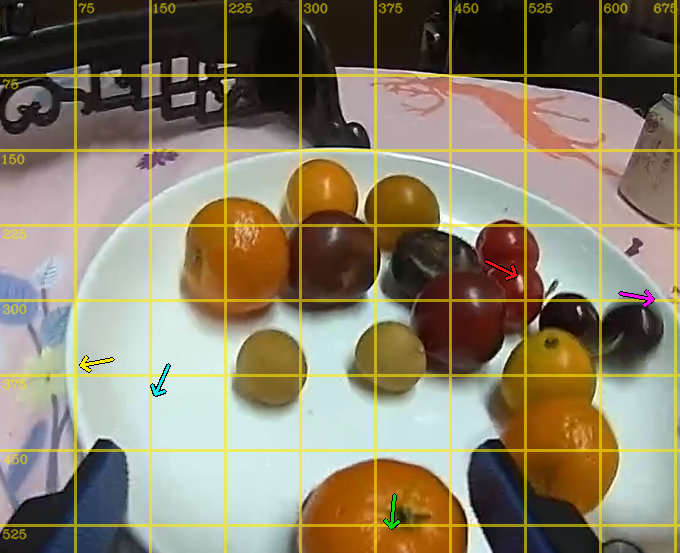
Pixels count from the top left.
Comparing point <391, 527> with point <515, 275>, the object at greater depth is point <515, 275>.
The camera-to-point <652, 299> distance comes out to 23 cm.
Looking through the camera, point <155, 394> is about 18 cm away.
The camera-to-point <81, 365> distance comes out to 15 cm.
